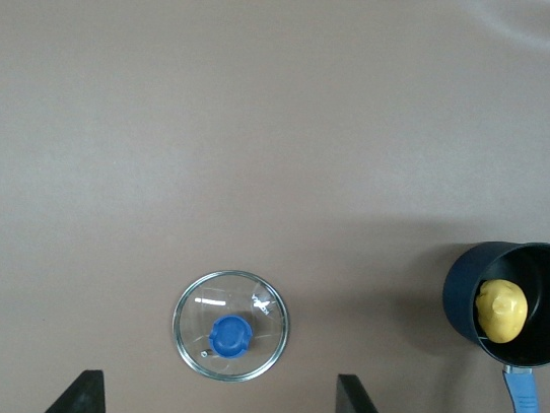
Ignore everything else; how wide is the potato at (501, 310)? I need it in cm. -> About 6.4 cm
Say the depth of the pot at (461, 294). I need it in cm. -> About 53.9 cm
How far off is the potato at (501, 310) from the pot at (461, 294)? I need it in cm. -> About 5.0 cm
